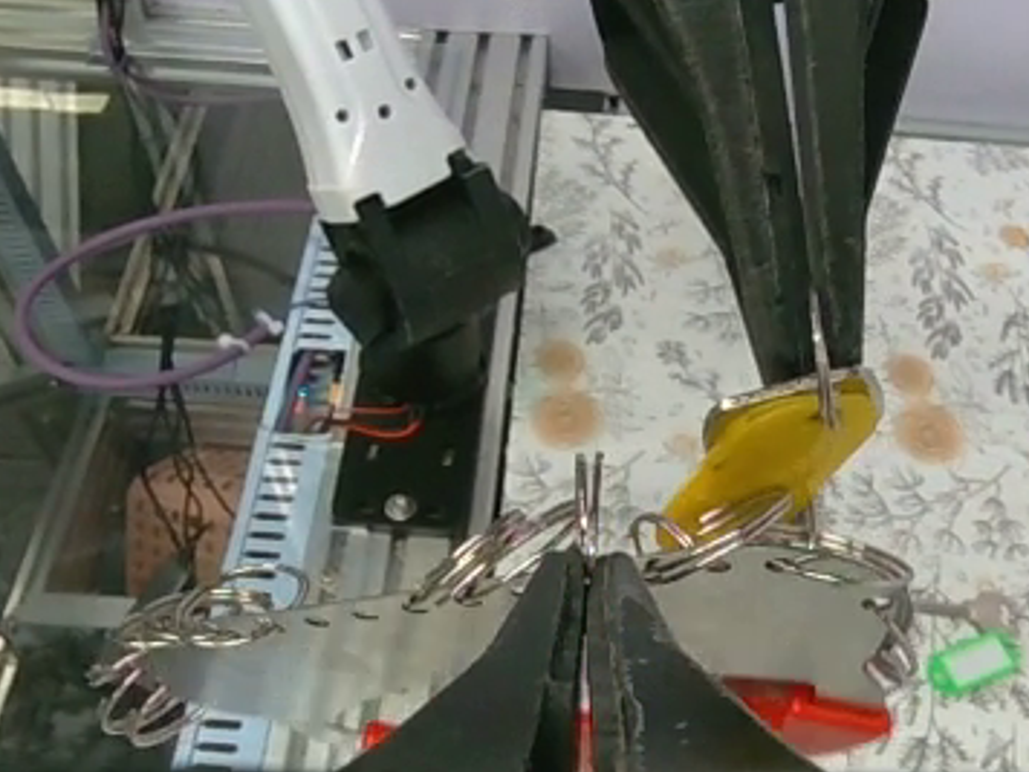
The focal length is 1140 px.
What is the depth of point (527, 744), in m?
0.085
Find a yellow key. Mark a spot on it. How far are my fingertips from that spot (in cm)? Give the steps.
Where the fingertips would meet: at (591, 573), depth ≈ 14.9 cm
Yellow key: at (770, 446), depth ≈ 15.3 cm
Forward = object depth - fingertip depth = 15.3 - 14.9 = 0.4 cm
Right of the fingertips ≈ 2.4 cm
Down from the fingertips ≈ -1.7 cm
Distance = √(forward² + right² + down²) = √(0.4² + 2.4² + (-1.7)²) = 3.0 cm
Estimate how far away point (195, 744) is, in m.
0.512
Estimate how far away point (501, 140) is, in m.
0.739
